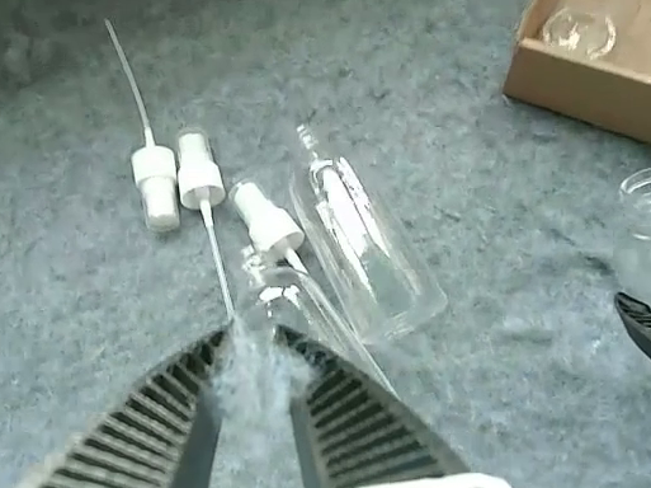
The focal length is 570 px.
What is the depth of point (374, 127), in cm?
31.1
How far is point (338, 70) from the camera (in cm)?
32.9
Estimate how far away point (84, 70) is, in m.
0.356
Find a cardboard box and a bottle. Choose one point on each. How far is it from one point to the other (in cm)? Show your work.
Cardboard box: pixel (621, 93), depth ≈ 26.5 cm
Bottle: pixel (387, 290), depth ≈ 27.4 cm
Difference across the image ≈ 14.0 cm
Depth difference = 27.4 - 26.5 = 0.9 cm
Distance = √(difference across the image² + depth difference²) = √(14.0² + 0.9²) = 14.0 cm
